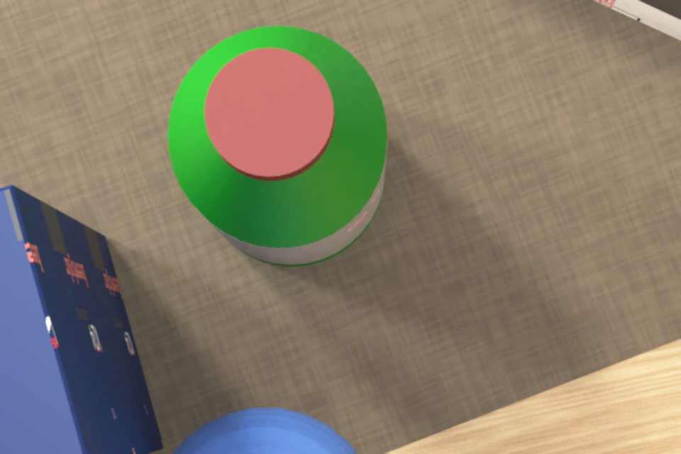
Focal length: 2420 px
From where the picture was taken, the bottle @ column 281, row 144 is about 56.0 centimeters away.
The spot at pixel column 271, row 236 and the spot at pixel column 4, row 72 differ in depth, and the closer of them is the spot at pixel column 271, row 236.
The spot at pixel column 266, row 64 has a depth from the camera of 56.1 centimeters.
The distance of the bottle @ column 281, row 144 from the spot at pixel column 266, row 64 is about 1.9 centimeters.
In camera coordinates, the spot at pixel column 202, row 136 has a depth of 58.9 centimeters.
